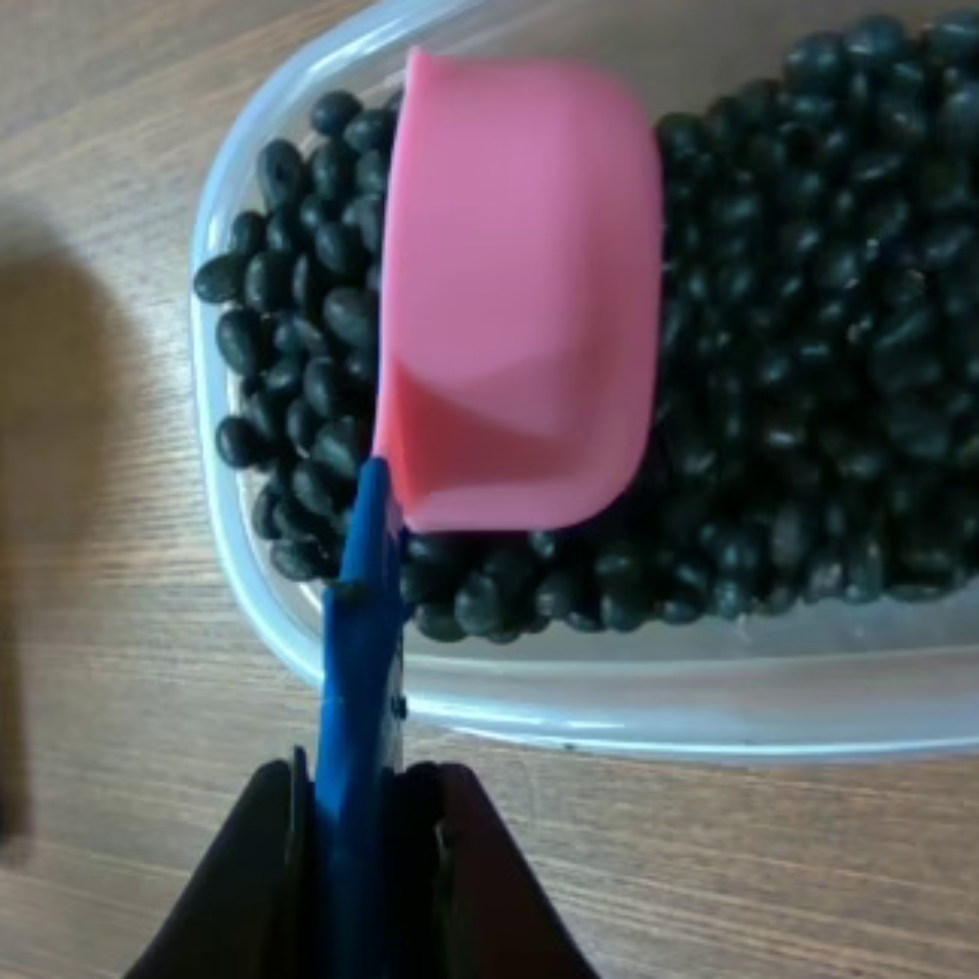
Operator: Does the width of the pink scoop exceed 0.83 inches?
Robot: Yes
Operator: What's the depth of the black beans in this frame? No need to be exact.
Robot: 6 inches
